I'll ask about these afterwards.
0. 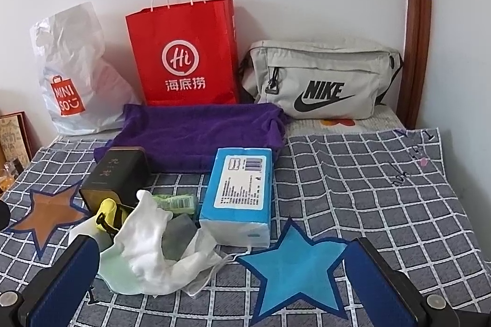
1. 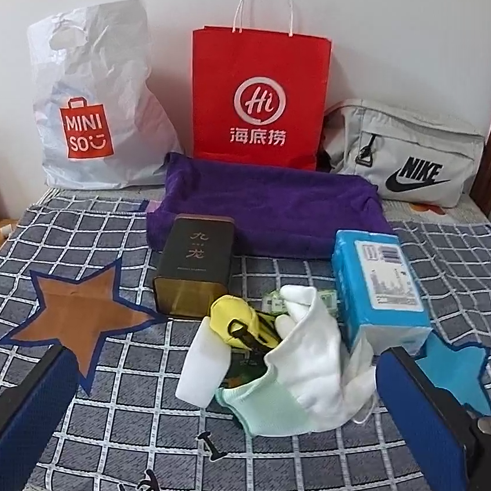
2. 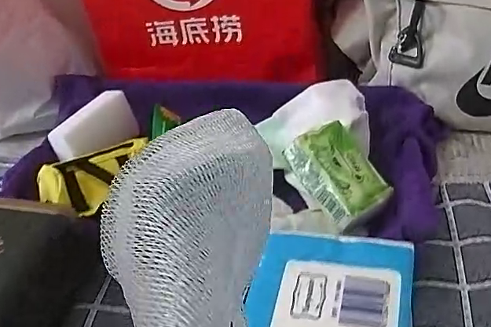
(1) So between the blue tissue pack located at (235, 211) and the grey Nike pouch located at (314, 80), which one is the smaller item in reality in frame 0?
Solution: blue tissue pack
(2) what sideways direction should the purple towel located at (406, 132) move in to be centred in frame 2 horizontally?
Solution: left
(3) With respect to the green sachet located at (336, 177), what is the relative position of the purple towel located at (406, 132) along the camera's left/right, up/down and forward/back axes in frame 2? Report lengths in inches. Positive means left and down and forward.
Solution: (-2.9, -1.6, 1.4)
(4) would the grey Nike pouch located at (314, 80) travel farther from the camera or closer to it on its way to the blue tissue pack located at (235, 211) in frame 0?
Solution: closer
